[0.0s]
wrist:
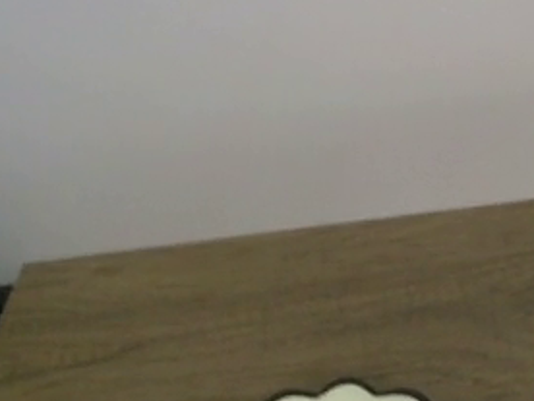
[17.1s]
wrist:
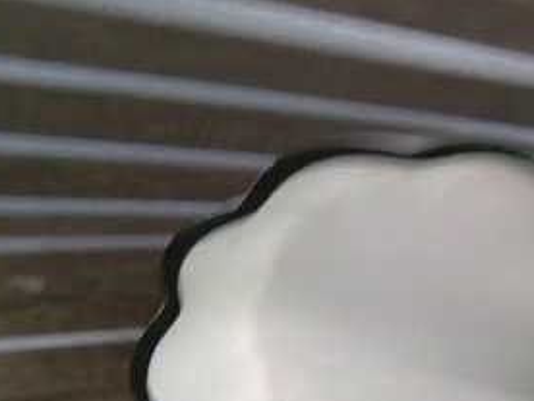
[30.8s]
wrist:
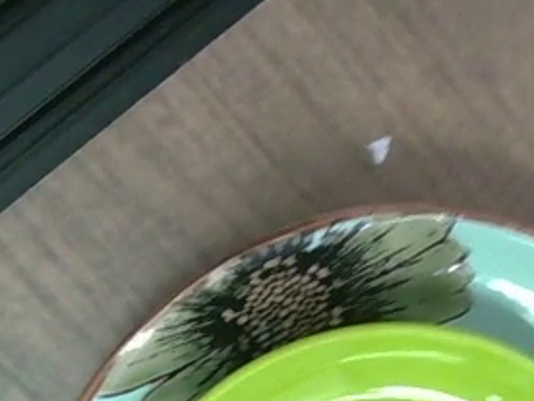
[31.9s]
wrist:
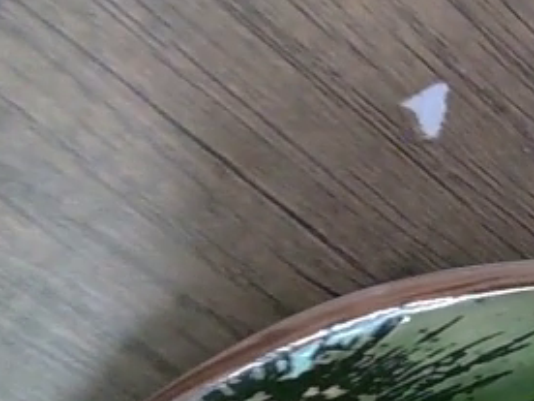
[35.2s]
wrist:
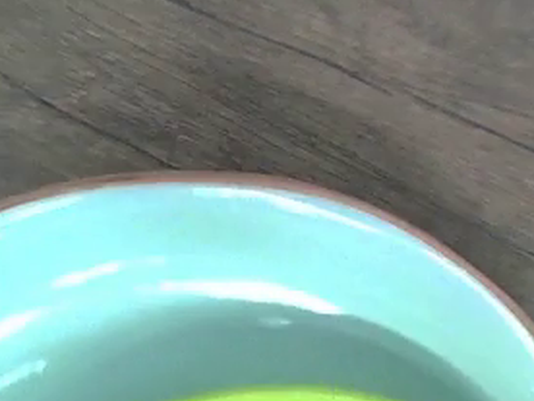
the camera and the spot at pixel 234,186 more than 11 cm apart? Yep.
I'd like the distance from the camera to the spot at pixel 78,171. 17.4 cm.
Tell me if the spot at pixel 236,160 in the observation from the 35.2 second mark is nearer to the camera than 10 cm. Nope.
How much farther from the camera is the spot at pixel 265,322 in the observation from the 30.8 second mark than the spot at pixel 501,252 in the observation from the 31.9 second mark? 9.5 cm.
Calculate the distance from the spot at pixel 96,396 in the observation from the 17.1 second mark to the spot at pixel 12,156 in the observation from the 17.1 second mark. 8.2 cm.
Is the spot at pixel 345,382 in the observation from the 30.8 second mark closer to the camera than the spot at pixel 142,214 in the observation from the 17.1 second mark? Yep.
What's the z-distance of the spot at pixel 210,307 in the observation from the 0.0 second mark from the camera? 50.7 cm.
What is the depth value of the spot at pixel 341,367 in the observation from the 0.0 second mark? 43.9 cm.
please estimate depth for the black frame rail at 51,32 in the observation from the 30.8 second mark 23.6 cm.
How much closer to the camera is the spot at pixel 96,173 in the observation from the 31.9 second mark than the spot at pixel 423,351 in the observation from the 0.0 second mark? 31.6 cm.
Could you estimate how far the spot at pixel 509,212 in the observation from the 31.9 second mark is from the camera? 10.9 cm.
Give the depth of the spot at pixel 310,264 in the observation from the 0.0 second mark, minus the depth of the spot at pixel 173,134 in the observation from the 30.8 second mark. 29.1 cm.
